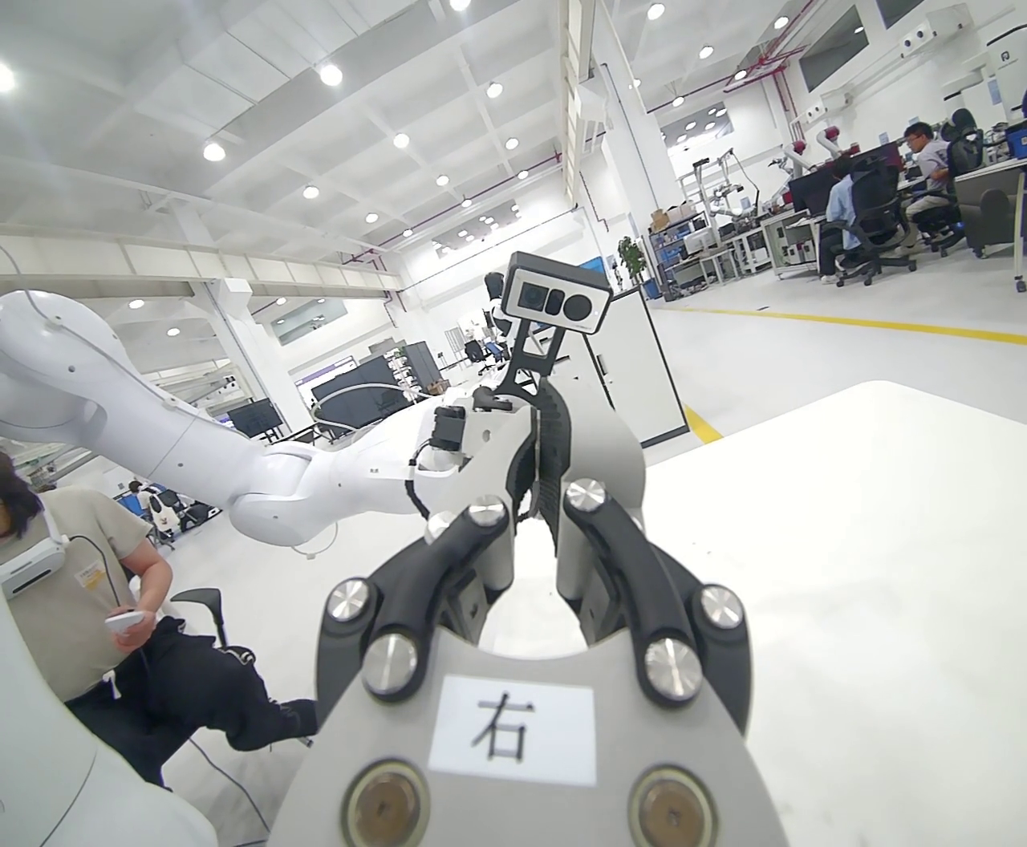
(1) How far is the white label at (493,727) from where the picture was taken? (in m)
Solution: roughly 0.054 m
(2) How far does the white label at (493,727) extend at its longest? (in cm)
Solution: roughly 2.4 cm
